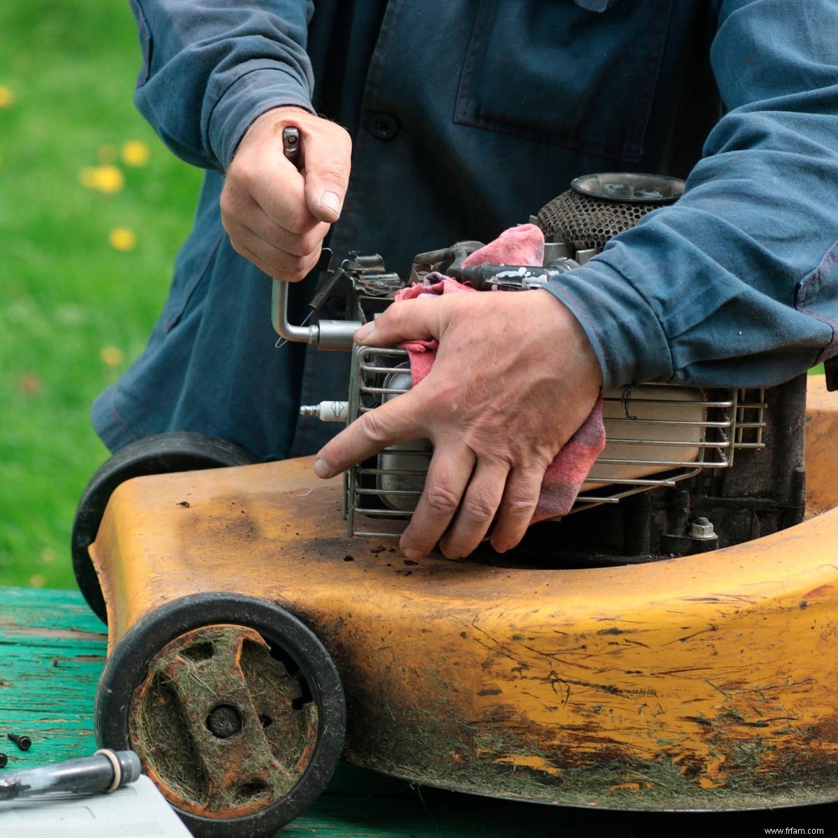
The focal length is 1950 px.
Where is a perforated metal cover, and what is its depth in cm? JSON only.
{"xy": [588, 218], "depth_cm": 132.7}
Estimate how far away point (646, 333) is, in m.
1.195
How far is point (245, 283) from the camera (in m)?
1.608
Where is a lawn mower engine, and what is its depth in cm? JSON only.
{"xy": [651, 429], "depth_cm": 125.6}
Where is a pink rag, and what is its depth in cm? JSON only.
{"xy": [589, 430], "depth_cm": 121.9}
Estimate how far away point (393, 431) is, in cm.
121.3
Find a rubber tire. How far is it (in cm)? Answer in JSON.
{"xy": [133, 466], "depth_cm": 153.7}
